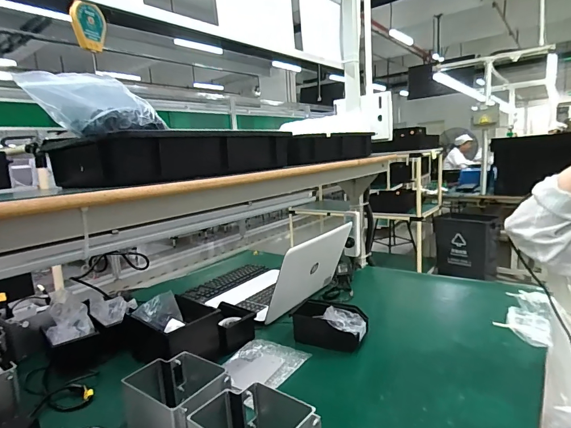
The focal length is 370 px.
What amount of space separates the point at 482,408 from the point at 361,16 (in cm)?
122.3

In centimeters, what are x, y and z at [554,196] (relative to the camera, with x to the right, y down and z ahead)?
(50.1, -3.4, 72.7)

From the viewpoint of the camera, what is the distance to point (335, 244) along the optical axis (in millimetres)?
1171

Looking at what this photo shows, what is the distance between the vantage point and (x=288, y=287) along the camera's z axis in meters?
1.003

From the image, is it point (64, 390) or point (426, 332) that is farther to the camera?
point (426, 332)

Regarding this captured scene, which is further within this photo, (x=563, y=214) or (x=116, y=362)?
(x=116, y=362)

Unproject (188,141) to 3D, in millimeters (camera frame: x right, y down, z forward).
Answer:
(-163, -121, 603)

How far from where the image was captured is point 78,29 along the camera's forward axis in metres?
0.884

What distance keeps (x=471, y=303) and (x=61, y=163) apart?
1.080 m

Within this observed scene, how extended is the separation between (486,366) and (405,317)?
26.1 centimetres

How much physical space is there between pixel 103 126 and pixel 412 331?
33.01 inches

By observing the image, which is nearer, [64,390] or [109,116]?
[109,116]

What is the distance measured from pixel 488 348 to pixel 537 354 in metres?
0.087

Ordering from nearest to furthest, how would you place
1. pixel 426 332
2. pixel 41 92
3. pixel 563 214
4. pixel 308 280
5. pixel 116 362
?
pixel 41 92 → pixel 563 214 → pixel 116 362 → pixel 426 332 → pixel 308 280

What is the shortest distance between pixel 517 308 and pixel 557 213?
1.286ft

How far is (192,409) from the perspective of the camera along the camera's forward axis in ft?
1.846

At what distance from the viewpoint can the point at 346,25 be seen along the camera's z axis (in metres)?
1.314

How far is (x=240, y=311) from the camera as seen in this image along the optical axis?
0.997 m

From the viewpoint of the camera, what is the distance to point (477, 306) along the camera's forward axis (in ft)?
3.489

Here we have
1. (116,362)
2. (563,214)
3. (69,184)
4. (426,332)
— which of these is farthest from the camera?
(426,332)

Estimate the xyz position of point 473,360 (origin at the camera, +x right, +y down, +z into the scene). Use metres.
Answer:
(0.396, 0.311, 0.812)

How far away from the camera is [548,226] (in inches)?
28.92

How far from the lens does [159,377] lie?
0.685 meters
